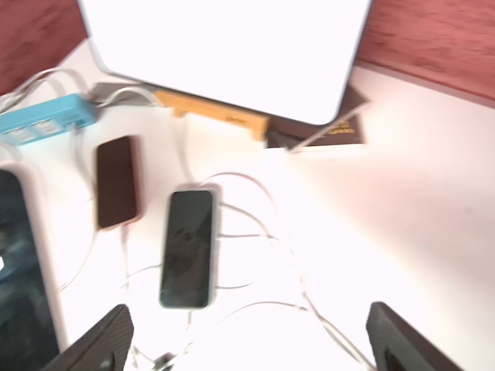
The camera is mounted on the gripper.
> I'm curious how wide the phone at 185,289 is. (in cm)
About 7.1 centimeters
